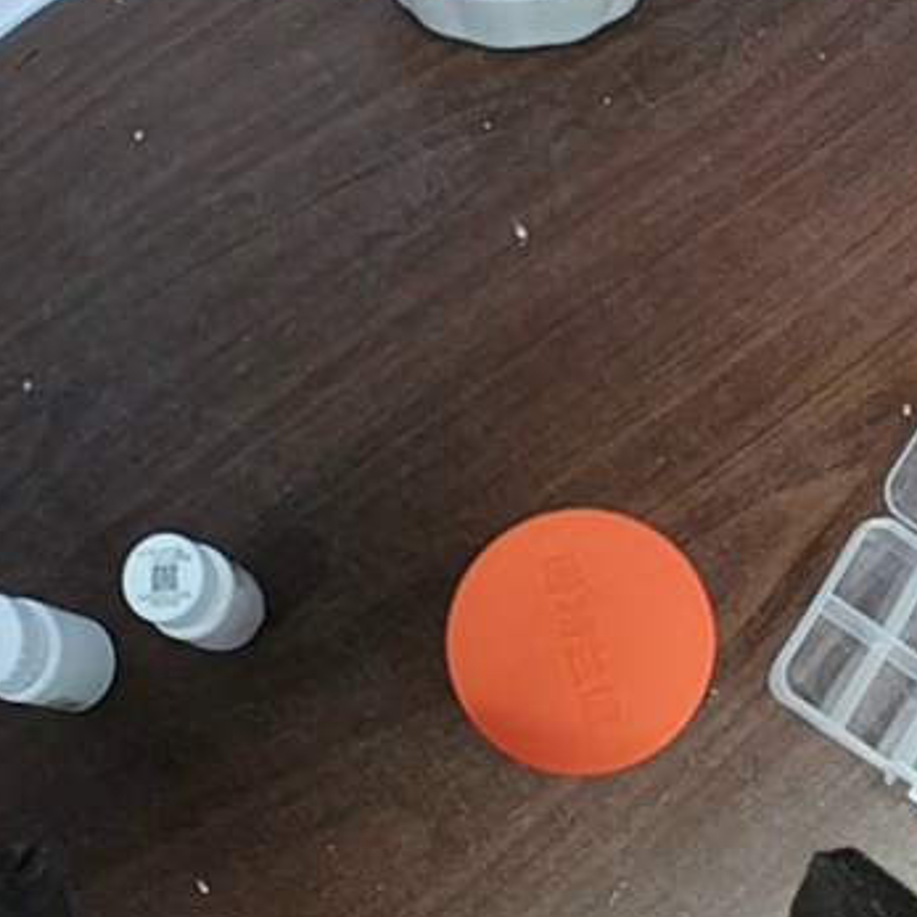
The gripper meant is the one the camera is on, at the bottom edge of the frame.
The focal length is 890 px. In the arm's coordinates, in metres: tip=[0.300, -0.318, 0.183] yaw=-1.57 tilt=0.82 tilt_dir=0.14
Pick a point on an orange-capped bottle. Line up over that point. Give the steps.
Orange-capped bottle: pixel (582, 640)
Going straight down, the gripper lands at: (514, 840)
Gap right in the picture: about 0.019 m
Gap up in the picture: about 0.043 m
Picture right, in the arm's axes = (cos(yaw), sin(yaw)) = (cos(-1.57), sin(-1.57)) = (0.001, -1.000)
Picture up, in the arm's axes = (-sin(yaw), cos(yaw)) = (1.000, 0.001)
Move = gap right * picture right + gap up * picture up = 0.019 * (0.001, -1.000) + 0.043 * (1.000, 0.001) = (0.043, -0.019) m
Target = tip + move = (0.300, -0.318) + (0.043, -0.019) = (0.343, -0.337) m
Distance to move = sqrt(0.043^2 + (-0.019)^2) = 0.047 m
Lined up before moving (within 0.02 m)? 0.047 >= 0.02, so no
